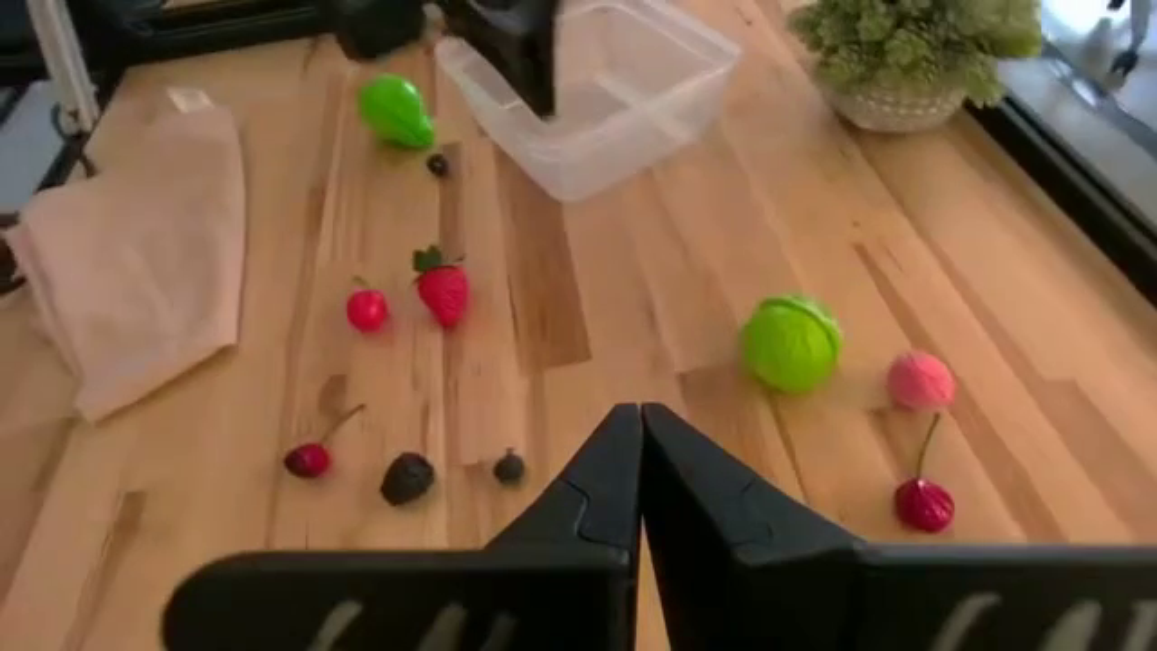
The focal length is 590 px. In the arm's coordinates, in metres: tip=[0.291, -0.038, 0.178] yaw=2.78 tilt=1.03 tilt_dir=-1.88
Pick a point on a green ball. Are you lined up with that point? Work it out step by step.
Green ball: pixel (792, 344)
Going straight down, the gripper lands at: (649, 636)
Gap right in the picture ≈ 0.080 m
Gap up in the picture ≈ 0.124 m
Picture right, in the arm's axes = (cos(yaw), sin(yaw)) = (cos(2.78), sin(2.78)) = (-0.935, 0.354)
Picture up, in the arm's axes = (-sin(yaw), cos(yaw)) = (-0.354, -0.935)
Move = gap right × picture right + gap up × picture up = 0.080 × (-0.935, 0.354) + 0.124 × (-0.354, -0.935) = (-0.119, -0.088) m
New position = tip + move = (0.291, -0.038) + (-0.119, -0.088) = (0.172, -0.126) m
Length of the move = √((-0.119)² + (-0.088)²) = 0.148 m
Lined up (within 0.02 m)? 0.148 ≥ 0.02, so no
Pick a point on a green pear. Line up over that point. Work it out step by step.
Green pear: pixel (393, 109)
Going straight down, the gripper lands at: (649, 636)
Gap right in the picture ≈ -0.173 m
Gap up in the picture ≈ 0.355 m
Picture right, in the arm's axes = (cos(yaw), sin(yaw)) = (cos(2.78), sin(2.78)) = (-0.935, 0.354)
Picture up, in the arm's axes = (-sin(yaw), cos(yaw)) = (-0.354, -0.935)
Move = gap right × picture right + gap up × picture up = -0.173 × (-0.935, 0.354) + 0.355 × (-0.354, -0.935) = (0.036, -0.393) m
New position = tip + move = (0.291, -0.038) + (0.036, -0.393) = (0.327, -0.431) m
Length of the move = √(0.036² + (-0.393)²) = 0.395 m
Lined up before the move (within 0.02 m)? 0.395 ≥ 0.02, so no
